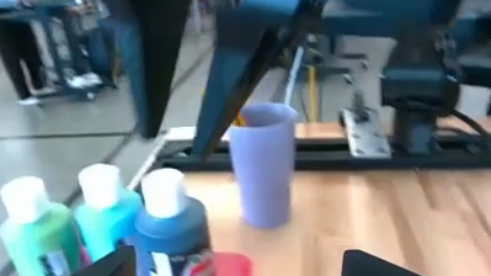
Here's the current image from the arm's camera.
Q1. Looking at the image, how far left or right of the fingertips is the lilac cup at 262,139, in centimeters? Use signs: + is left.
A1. -4.9

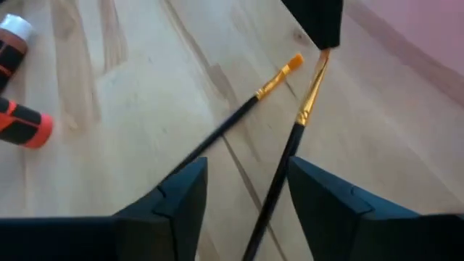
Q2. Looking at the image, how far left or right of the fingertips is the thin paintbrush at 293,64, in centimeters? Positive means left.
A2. -3.3

